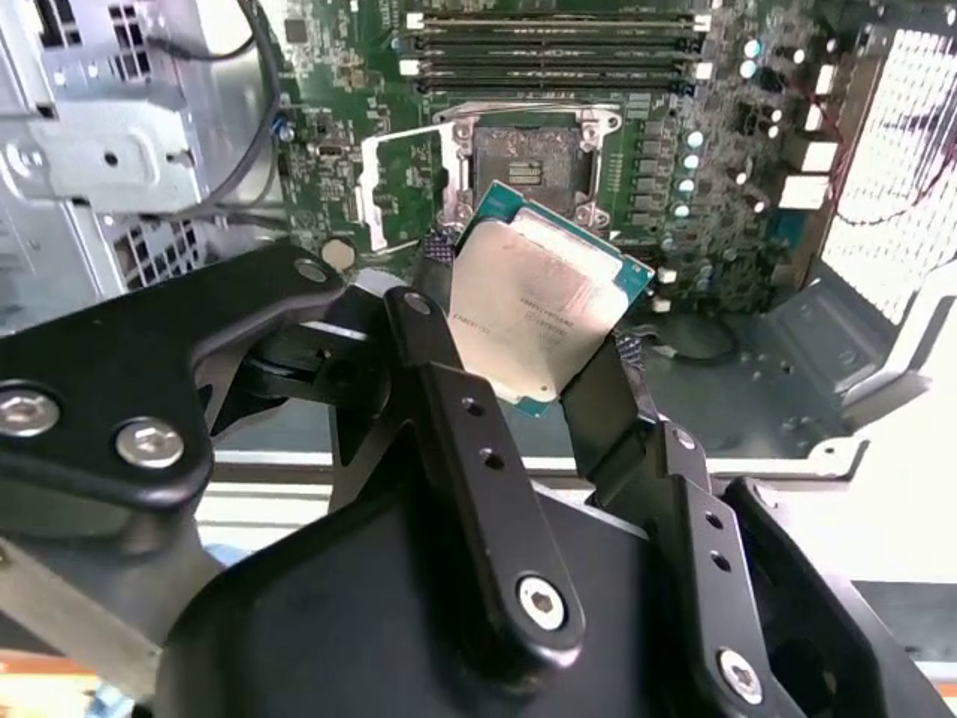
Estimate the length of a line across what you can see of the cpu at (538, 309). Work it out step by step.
Real span ≈ 4.3 cm
Edge pixels: (454, 256), (598, 347)
Span in pixels = sqrt((598 - 454)^2 + (347 - 256)^2) = 170 px
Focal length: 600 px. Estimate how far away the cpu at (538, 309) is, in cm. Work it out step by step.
Depth = focal length * real span / span in pixels = 600 * 4.3 / 170 = 15.2 cm
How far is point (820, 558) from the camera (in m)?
0.10
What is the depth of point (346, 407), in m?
0.11
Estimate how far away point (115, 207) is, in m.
0.27
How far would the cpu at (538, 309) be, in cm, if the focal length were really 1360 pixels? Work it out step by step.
Depth = focal length * real span / span in pixels = 1360 * 4.3 / 170 = 34.4 cm
